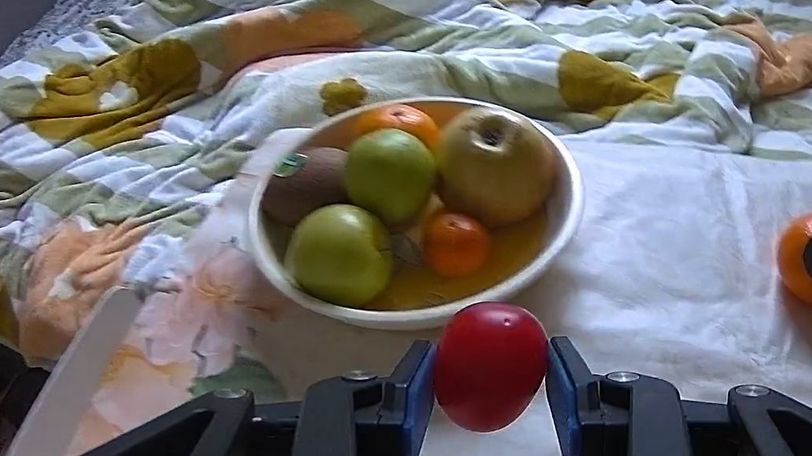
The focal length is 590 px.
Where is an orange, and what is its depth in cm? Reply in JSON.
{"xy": [454, 240], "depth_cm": 30.7}
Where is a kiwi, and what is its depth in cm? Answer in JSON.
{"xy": [304, 183], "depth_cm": 32.4}
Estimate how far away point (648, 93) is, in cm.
74.6
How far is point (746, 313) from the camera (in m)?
0.302
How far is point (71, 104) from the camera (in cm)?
76.0
